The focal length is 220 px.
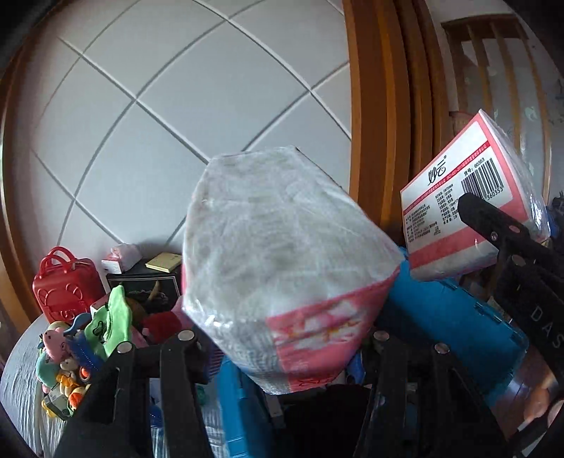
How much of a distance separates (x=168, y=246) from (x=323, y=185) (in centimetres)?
74.5

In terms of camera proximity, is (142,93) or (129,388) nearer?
(129,388)

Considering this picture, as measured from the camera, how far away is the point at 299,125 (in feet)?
2.201

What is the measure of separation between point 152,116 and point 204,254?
71.5cm

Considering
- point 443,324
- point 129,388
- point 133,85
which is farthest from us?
point 133,85

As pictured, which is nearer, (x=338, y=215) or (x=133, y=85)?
(x=338, y=215)

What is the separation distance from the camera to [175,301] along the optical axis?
62.6cm

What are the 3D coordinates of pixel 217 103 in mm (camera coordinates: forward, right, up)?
(585, -206, 433)

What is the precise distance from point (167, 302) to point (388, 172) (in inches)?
34.34

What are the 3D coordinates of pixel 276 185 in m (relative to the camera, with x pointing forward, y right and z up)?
(0.083, -0.002, 0.020)

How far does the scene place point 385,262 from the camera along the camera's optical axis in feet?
0.178

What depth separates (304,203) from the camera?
0.245 ft

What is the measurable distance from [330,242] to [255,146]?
687 millimetres

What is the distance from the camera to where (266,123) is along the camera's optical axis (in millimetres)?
652

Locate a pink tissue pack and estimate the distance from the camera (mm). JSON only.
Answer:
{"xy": [282, 261], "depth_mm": 57}

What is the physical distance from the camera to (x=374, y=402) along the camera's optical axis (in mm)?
48

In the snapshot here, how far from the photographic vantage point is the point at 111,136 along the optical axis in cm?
48.4

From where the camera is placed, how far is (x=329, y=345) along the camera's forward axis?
6.3 cm

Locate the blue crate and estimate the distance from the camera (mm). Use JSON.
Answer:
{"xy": [454, 316], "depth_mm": 279}
